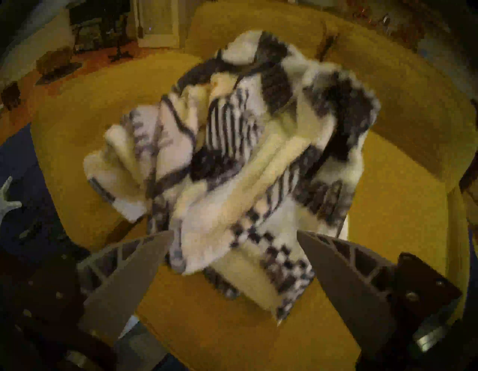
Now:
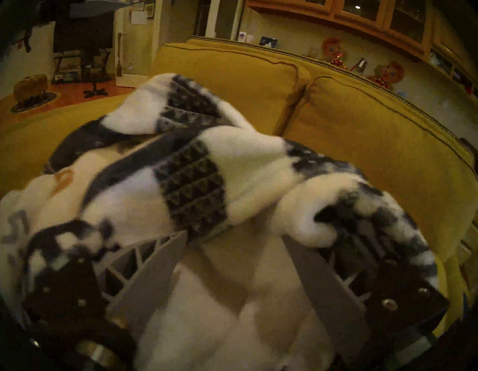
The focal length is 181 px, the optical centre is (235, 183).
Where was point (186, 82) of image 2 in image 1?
[270, 35]
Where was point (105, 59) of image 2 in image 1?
[124, 23]
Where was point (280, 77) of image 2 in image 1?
[310, 29]
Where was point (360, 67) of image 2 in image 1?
[384, 22]
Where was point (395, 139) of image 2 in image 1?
[403, 81]
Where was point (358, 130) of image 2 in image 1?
[374, 73]
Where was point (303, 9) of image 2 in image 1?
out of view
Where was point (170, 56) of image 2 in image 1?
[209, 14]
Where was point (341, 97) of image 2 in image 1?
[361, 46]
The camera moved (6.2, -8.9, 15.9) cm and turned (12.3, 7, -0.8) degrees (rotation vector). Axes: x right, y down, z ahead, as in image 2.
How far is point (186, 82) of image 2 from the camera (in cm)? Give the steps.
In image 1: (270, 35)
Lens distortion: too large to triangulate
Estimated depth ≈ 14.3 cm
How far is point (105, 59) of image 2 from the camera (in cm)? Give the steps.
In image 1: (124, 23)
Lens distortion: too large to triangulate
Estimated depth ≈ 297.9 cm
